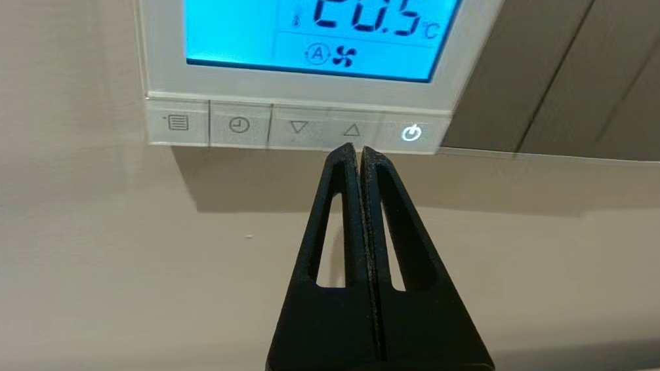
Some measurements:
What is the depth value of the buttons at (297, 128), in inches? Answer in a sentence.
The depth of the buttons at (297, 128) is 4.8 inches.
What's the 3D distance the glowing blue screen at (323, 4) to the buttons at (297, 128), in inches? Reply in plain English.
Straight-line distance, the glowing blue screen at (323, 4) to the buttons at (297, 128): 1.4 inches.
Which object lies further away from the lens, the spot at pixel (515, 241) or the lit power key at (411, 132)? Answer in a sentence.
Between the spot at pixel (515, 241) and the lit power key at (411, 132), the greater distance from the camera belongs to the spot at pixel (515, 241).
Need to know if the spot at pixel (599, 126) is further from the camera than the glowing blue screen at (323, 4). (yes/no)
Yes.
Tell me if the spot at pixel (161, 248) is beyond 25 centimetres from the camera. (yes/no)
No.
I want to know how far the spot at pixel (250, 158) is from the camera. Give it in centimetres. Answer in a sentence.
From the viewpoint of this photo, the spot at pixel (250, 158) is 14.7 centimetres away.
